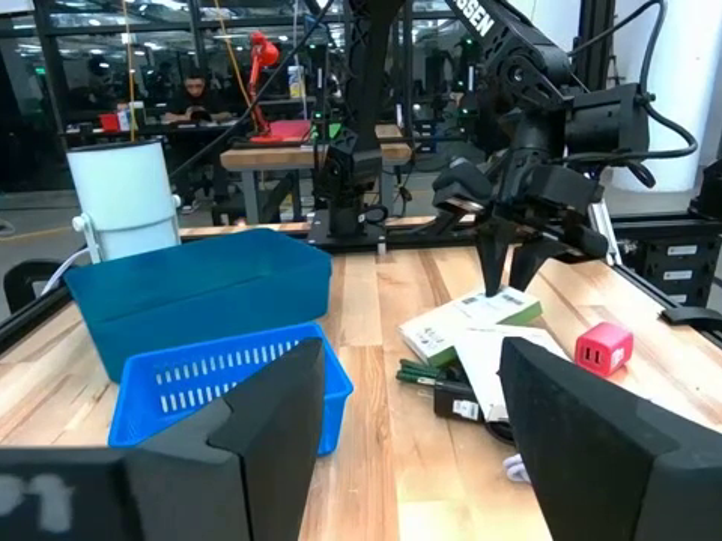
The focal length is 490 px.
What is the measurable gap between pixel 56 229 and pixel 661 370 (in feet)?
15.047

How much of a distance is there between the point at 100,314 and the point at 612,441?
0.621 meters

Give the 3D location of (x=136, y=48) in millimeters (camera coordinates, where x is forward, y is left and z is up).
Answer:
(3953, 1806, 1784)

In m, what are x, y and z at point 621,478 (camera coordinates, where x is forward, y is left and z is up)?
(0.063, -0.035, -0.028)

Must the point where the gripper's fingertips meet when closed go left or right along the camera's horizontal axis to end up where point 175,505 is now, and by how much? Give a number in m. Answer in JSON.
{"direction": "left", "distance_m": 0.029}

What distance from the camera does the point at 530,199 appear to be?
47.4cm

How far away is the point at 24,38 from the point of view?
418.0cm

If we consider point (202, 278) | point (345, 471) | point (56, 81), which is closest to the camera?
point (345, 471)

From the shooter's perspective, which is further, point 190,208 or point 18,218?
point 18,218

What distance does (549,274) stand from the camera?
2.130ft

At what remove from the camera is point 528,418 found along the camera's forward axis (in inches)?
3.53

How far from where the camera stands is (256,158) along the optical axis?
201.6 centimetres

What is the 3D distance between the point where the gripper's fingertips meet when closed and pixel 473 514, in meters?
0.234

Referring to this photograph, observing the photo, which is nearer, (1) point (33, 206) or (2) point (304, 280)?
(2) point (304, 280)

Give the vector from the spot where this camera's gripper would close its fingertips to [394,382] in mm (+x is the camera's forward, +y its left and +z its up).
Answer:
(323, -17, -80)

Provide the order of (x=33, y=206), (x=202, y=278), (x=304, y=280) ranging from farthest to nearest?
(x=33, y=206), (x=202, y=278), (x=304, y=280)

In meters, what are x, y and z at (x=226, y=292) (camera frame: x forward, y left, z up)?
(0.478, 0.131, -0.021)

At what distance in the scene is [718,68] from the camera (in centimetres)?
386.5

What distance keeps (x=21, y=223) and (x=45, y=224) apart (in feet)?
0.810

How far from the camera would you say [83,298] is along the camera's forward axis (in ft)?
1.795

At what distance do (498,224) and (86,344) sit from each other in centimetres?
45.2

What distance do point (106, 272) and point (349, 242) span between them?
34.0 centimetres

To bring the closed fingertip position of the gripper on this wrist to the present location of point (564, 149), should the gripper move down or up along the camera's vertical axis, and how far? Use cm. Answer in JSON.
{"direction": "up", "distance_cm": 14.8}

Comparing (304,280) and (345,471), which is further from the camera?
(304,280)

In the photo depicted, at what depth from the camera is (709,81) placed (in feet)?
11.820

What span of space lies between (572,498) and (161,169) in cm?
61.9

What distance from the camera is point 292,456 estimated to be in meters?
0.077
